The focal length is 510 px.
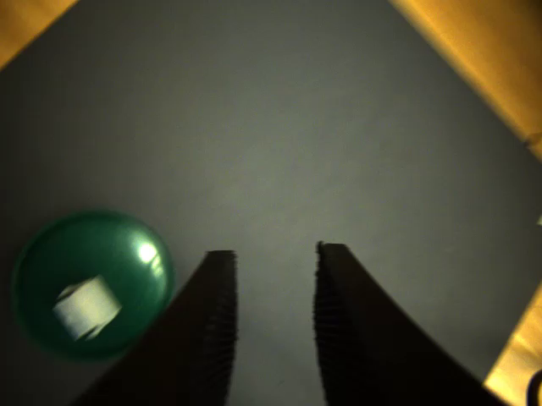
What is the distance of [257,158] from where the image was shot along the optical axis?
27.8 centimetres

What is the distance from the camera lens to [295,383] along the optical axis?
293mm

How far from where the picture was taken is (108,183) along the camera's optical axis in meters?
0.263

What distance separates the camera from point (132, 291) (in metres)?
0.267

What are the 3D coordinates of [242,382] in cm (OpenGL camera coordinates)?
(-1.6, -9.9, -28.5)

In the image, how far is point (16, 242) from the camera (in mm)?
255

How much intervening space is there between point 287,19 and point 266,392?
20.4 cm

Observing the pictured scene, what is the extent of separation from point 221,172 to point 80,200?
0.072m

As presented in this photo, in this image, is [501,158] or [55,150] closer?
[55,150]

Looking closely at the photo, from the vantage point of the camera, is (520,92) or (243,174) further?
(520,92)

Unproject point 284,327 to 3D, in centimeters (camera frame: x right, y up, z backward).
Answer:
(0.7, -7.0, -29.0)

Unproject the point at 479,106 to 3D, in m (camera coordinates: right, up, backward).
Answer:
(0.124, 0.057, -0.308)

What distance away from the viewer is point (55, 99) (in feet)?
0.835

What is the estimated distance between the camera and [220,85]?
0.270 m

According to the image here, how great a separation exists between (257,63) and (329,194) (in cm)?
8.2

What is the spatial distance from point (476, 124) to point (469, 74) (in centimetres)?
3.7

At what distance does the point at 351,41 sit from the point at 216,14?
74 millimetres

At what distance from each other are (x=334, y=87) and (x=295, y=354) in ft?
0.497

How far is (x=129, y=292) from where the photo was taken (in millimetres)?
267

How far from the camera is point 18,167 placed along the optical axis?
25.2 centimetres

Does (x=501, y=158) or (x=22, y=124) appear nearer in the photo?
(x=22, y=124)
